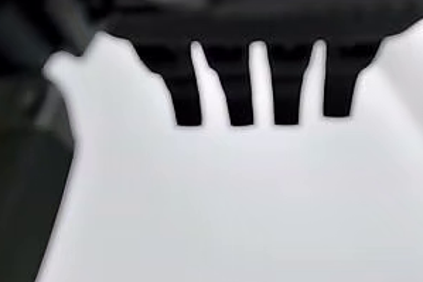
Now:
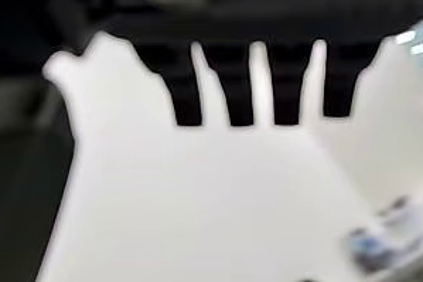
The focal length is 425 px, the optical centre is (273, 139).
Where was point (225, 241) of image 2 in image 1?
[330, 237]
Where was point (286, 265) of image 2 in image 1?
[388, 279]
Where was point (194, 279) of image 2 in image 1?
[295, 269]
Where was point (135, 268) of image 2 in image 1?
[239, 244]
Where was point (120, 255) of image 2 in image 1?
[227, 228]
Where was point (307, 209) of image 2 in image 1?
[419, 221]
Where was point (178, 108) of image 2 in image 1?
on the gripper
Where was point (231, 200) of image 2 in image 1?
[340, 195]
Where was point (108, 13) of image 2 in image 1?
on the gripper
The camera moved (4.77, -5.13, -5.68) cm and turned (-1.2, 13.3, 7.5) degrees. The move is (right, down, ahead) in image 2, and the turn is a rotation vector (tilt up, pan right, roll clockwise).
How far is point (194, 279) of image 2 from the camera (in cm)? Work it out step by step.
In image 1: (295, 269)
Lens distortion: small
Corrected for the turn = (295, 269) rotated by (1.2, -13.3, -7.5) degrees = (212, 263)
Shift in x = 212 - 194 = 18 px
Pixels from centre = 212 - 273 = -61 px
Depth = (focal length * move right - pixels from centre * move ahead) / shift = (425 * 4.77 - (-61) * (-5.68)) / 18 = (2027.25 - 346.48) / 18 = 1680.77 / 18 = 93.4 cm
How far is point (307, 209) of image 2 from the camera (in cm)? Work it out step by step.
In image 1: (419, 221)
Lens distortion: small
Corrected for the turn = (419, 221) rotated by (1.2, -13.3, -7.5) degrees = (323, 195)
Shift in x = 323 - 307 = 16 px
Pixels from centre = 323 - 273 = 50 px
Depth = (focal length * move right - pixels from centre * move ahead) / shift = (425 * 4.77 - 50 * (-5.68)) / 16 = (2027.25 - (-284)) / 16 = 2311.25 / 16 = 144.5 cm
